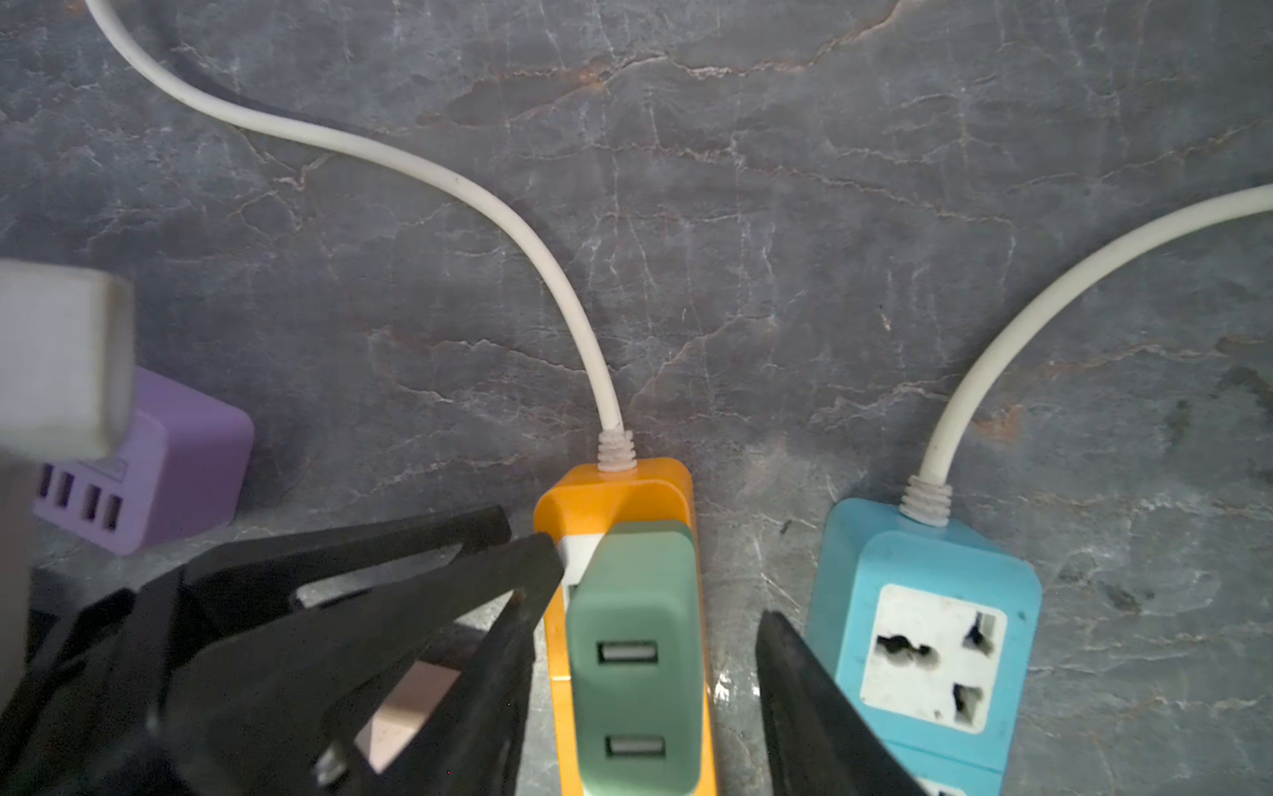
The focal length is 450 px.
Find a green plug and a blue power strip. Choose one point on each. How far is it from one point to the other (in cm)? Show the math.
Green plug: at (634, 625), depth ~ 9.0 cm
Blue power strip: at (908, 578), depth ~ 12.5 cm
Gap in the image plane ~ 7.6 cm
Depth gap = 12.5 - 9.0 = 3.5 cm
Total distance = sqrt(gap in the image plane**2 + depth gap**2) = sqrt(7.6**2 + 3.5**2) = 8.4 cm
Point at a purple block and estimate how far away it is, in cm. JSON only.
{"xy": [156, 493], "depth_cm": 15.7}
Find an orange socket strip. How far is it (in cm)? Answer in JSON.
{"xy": [594, 499], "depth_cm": 13.6}
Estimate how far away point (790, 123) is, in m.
0.16
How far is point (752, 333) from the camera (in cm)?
15.9
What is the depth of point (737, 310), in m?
0.16
